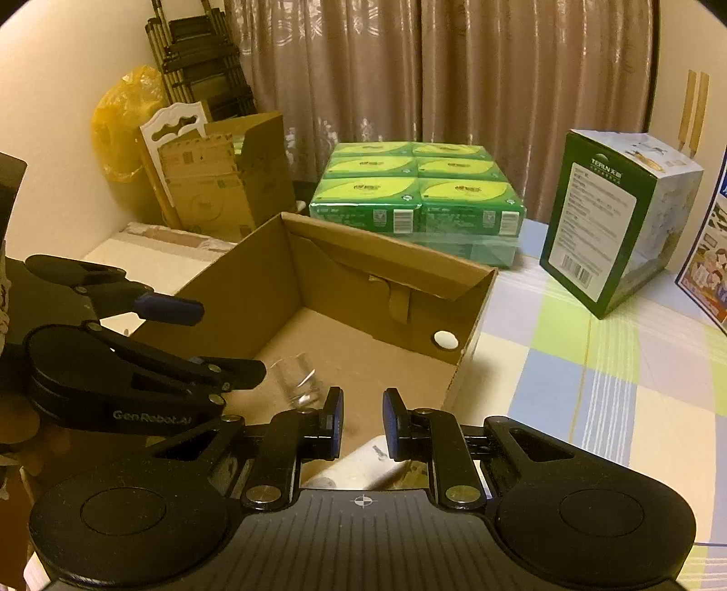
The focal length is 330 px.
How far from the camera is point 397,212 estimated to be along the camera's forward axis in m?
0.385

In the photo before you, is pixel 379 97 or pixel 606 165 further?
pixel 379 97

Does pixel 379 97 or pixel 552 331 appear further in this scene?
pixel 379 97

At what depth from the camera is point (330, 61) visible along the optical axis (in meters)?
1.177

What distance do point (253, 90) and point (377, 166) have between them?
1.509 meters

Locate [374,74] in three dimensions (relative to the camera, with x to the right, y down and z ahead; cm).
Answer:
(5.1, -99.6, 115.7)

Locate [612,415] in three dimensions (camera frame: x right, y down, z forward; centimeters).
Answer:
(26.0, 10.4, 27.2)

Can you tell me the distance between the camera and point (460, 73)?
3.273ft

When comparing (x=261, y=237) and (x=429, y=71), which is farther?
(x=429, y=71)

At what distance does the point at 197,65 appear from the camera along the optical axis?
116.2 centimetres

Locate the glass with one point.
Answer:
(298, 380)

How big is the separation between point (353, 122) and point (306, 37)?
478 mm

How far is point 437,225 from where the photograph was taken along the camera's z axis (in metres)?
0.392

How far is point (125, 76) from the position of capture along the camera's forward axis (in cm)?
88.3

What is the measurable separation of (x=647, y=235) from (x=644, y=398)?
185 mm

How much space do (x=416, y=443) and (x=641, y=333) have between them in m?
0.430

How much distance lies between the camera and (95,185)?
1053mm

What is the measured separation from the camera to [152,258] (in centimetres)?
104.1
